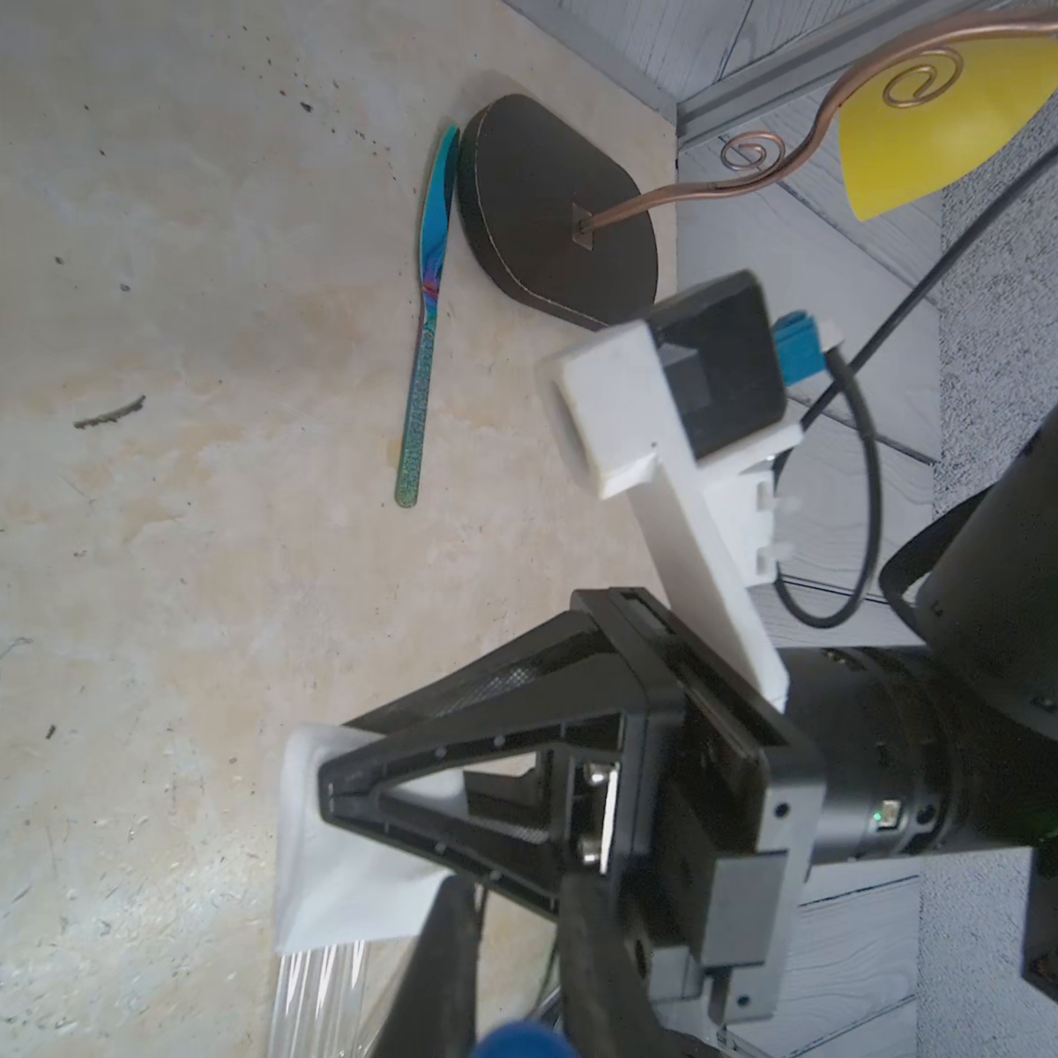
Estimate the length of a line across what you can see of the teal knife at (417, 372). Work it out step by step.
True span ~ 22.0 cm
Endpoints: (402, 506), (446, 129)
Apparent span = sqrt((446 - 402)**2 + (506 - 129)**2) = 380 px
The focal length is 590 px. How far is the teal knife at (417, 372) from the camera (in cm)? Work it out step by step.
Distance = focal length * true span / apparent span = 590 * 22.0 / 380 = 34.2 cm
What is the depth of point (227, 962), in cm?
29.7
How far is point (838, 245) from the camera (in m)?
0.552
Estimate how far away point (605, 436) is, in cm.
10.5
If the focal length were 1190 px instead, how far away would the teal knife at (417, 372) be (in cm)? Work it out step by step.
Distance = focal length * true span / apparent span = 1190 * 22.0 / 380 = 68.9 cm
